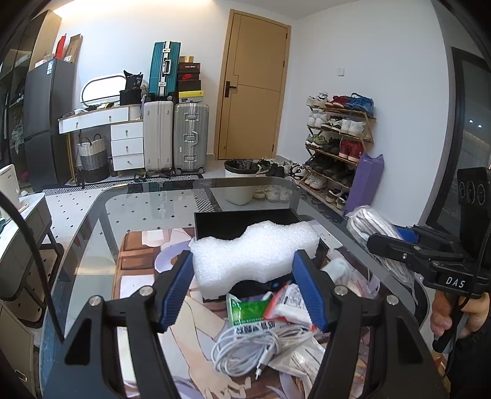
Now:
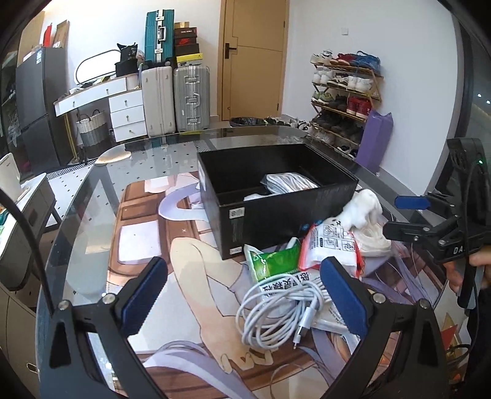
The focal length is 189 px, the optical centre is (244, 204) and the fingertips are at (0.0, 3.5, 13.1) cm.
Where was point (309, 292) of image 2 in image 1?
[269, 339]
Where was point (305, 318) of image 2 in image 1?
[263, 357]
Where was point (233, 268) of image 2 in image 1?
[217, 322]
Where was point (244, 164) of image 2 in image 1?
[232, 226]
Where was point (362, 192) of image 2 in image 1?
[334, 260]
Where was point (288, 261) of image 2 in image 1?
[260, 311]
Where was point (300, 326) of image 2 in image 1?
[259, 362]
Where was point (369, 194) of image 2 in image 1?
[341, 262]
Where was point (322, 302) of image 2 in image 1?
[279, 347]
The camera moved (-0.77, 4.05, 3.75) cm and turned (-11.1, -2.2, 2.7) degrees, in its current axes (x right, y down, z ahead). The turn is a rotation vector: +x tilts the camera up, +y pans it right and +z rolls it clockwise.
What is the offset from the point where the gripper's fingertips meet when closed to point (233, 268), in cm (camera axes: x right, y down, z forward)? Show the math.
Same point in image 1: (217, 322)
Lens distortion: too large to triangulate
Estimated depth ≈ 18.7 cm
Right of the camera ≈ -1.1 cm
Down from the camera ≈ 6.7 cm
Offset = (right, down, depth) − fingertips = (-1.1, 6.7, 18.7) − (0.0, 3.5, 13.1) = (-1.1, 3.2, 5.6) cm
Is that point where the fingertips would close? no
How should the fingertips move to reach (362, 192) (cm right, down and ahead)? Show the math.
Same point in image 1: (334, 260)
Lens distortion: too large to triangulate
Estimated depth ≈ 20.1 cm
Right of the camera ≈ 14.7 cm
Down from the camera ≈ -1.5 cm
Offset = (right, down, depth) − fingertips = (14.7, -1.5, 20.1) − (0.0, 3.5, 13.1) = (14.7, -5.0, 7.0) cm
Is that point where the fingertips would close? no
